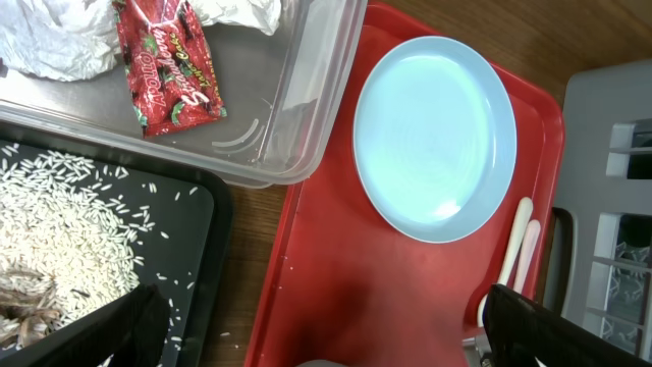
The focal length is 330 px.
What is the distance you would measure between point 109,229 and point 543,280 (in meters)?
0.439

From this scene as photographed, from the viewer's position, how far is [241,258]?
0.254 m

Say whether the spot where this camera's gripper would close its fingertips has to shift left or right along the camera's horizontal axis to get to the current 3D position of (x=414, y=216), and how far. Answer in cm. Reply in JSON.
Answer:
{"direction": "right", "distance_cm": 8.2}

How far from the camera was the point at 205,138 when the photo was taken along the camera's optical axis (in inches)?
9.28

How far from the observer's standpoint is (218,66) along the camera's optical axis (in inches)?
9.39

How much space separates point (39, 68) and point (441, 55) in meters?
0.300

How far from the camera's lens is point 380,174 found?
293 mm

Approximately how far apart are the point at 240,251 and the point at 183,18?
0.164 m

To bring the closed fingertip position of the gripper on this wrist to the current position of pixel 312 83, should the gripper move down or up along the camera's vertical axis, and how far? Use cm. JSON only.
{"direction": "up", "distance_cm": 9.1}

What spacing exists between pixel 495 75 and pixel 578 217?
0.604ft

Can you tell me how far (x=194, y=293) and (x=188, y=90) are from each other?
0.143 meters

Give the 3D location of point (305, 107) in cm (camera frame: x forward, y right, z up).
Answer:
(18.9, -1.2, 4.4)

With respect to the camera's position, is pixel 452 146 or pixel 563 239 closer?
pixel 452 146

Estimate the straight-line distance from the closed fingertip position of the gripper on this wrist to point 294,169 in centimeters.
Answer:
8.1

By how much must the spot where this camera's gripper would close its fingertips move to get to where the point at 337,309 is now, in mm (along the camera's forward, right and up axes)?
(189, 10, -74)

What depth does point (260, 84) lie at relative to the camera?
250mm

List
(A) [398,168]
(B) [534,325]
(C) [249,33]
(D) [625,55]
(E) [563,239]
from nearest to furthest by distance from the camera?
(B) [534,325]
(C) [249,33]
(A) [398,168]
(E) [563,239]
(D) [625,55]

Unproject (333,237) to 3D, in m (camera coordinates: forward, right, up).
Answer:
(0.281, 0.006, -0.044)

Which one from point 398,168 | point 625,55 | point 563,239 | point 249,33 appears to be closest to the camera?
point 249,33

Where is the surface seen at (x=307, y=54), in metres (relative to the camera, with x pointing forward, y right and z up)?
(0.217, -0.013, 0.085)

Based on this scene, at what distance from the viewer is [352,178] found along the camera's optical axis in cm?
28.7

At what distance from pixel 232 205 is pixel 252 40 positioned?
0.124 meters

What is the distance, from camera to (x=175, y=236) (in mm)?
233

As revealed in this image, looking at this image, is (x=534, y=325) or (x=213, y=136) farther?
(x=213, y=136)

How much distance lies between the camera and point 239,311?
0.834ft

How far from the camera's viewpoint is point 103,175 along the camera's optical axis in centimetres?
21.5
